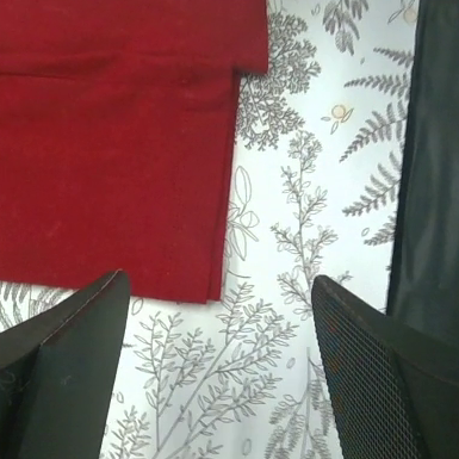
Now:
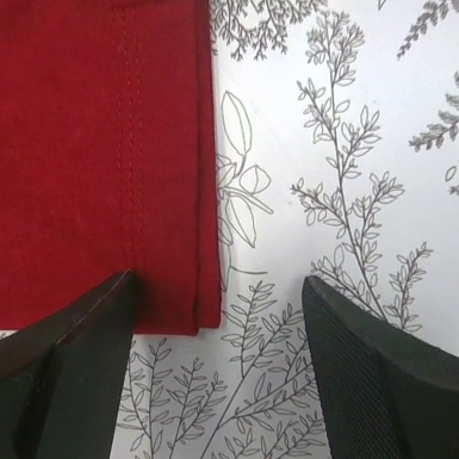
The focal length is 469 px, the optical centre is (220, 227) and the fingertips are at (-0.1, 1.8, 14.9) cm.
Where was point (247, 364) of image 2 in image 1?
[230, 335]
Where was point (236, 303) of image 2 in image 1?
[228, 294]
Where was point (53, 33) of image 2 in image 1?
[144, 117]
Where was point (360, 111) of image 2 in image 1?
[316, 188]
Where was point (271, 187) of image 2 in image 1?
[258, 225]
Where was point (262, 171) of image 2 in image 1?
[255, 215]
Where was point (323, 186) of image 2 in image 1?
[290, 229]
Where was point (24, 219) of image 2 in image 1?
[105, 220]
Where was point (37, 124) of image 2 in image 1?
[124, 166]
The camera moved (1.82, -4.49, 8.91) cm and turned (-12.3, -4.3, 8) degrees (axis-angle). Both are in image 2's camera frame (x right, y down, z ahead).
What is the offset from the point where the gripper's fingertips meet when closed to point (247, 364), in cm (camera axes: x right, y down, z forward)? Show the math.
Match in image 1: (230, 335)
Lens distortion: small
Corrected for the turn = (230, 335) rotated by (12.3, 4.3, -8) degrees = (272, 228)
Disparity in y = 228 - 364 = -136 px
Pixels from centre = 228 - 227 = 1 px
Depth = (focal length * move down - pixels from centre * move ahead) / disparity = (469 * (-4.49) - 1 * 8.91) / (-136) = (-2105.81 - 8.91) / (-136) = -2114.72 / (-136) = 15.5 cm
Right of the camera = (x - centre x) * depth / focal length = (247 - 220) * 15.5 / 469 = 0.9 cm
Down from the camera = (y - centre y) * depth / focal length = (364 - 227) * 15.5 / 469 = 4.5 cm
From the fingertips = (right, down, depth) - fingertips = (0.9, 4.5, 15.5) - (-0.1, 1.8, 14.9) = (1.0, 2.7, 0.6) cm
Between the fingers? no
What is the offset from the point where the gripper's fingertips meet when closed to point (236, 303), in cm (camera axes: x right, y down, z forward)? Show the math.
Match in image 1: (228, 294)
Lens distortion: small
Corrected for the turn = (228, 294) rotated by (12.3, 4.3, -8) degrees = (265, 189)
Disparity in y = 189 - 303 = -114 px
Pixels from centre = 189 - 227 = -38 px
Depth = (focal length * move down - pixels from centre * move ahead) / disparity = (469 * (-4.49) - (-38) * 8.91) / (-114) = (-2105.81 - (-338.58)) / (-114) = -1767.23 / (-114) = 15.5 cm
Right of the camera = (x - centre x) * depth / focal length = (236 - 220) * 15.5 / 469 = 0.5 cm
Down from the camera = (y - centre y) * depth / focal length = (303 - 227) * 15.5 / 469 = 2.5 cm
From the fingertips = (right, down, depth) - fingertips = (0.5, 2.5, 15.5) - (-0.1, 1.8, 14.9) = (0.6, 0.7, 0.6) cm
Between the fingers? yes
